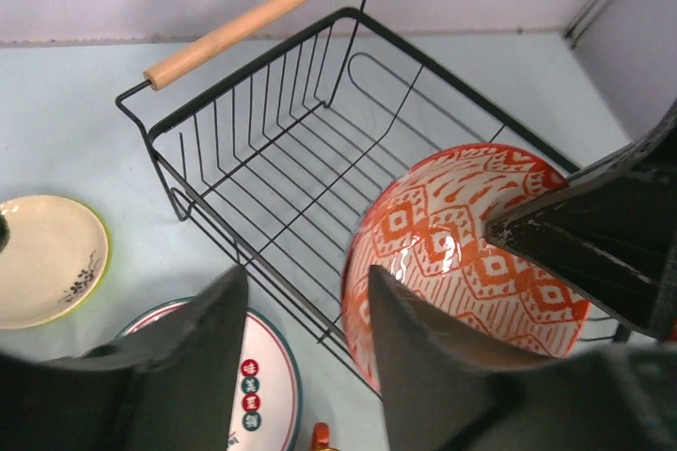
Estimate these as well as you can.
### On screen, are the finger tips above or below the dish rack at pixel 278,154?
Below.

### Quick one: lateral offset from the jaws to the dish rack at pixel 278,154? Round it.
Left 4 centimetres.

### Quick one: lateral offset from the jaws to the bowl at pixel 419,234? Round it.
Right 6 centimetres.

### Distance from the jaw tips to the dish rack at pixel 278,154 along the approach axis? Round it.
33 centimetres.

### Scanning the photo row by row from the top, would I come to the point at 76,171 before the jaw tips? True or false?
True.

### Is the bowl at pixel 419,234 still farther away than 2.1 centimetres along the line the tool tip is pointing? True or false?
True.

